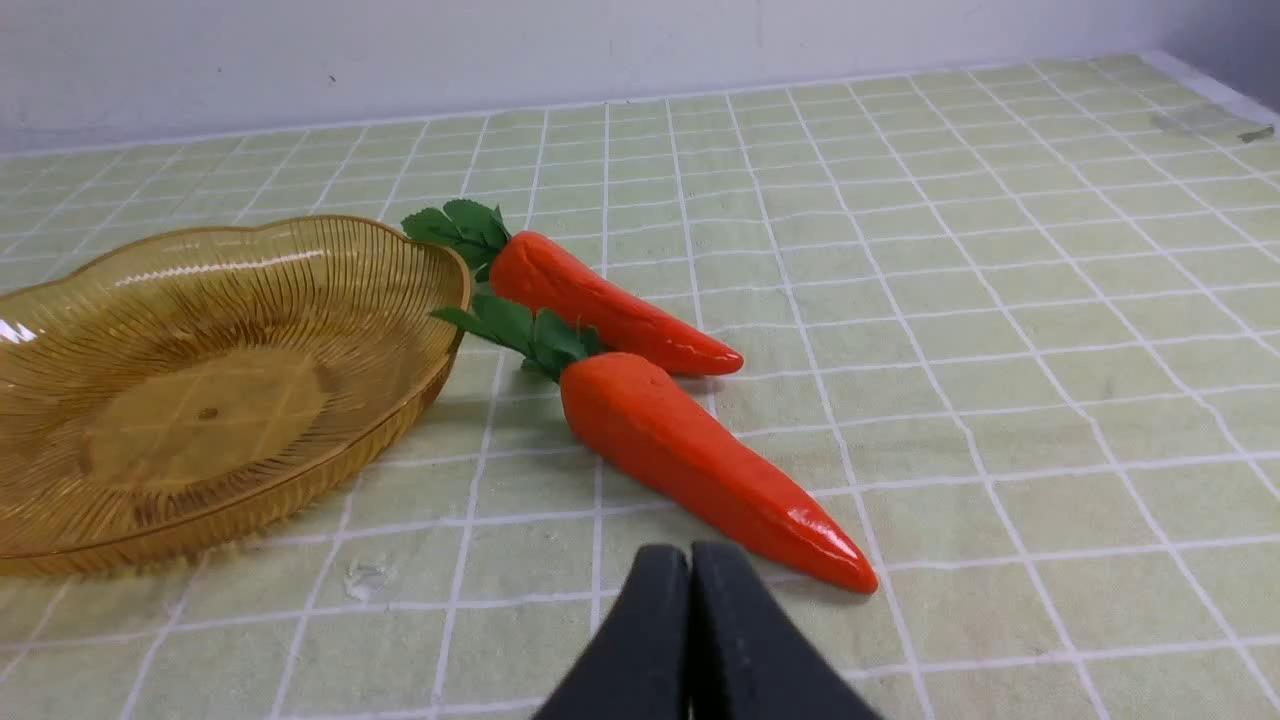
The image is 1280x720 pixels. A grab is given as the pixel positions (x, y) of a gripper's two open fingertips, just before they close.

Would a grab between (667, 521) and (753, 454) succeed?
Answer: Yes

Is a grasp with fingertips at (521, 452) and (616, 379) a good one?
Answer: No

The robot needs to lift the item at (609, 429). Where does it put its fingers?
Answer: [[638, 528], [781, 456]]

